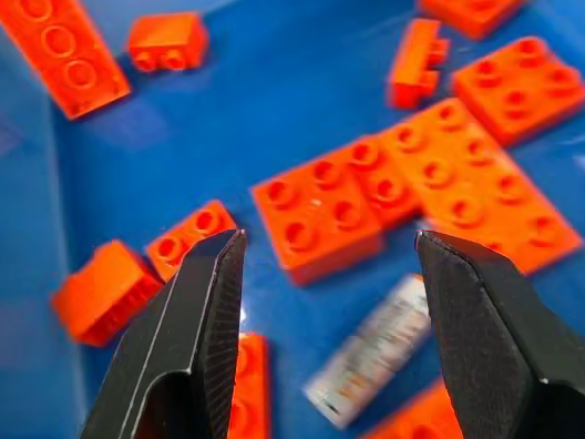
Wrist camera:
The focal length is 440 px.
- the orange brick located at column 521, row 90 depth: 6 inches.
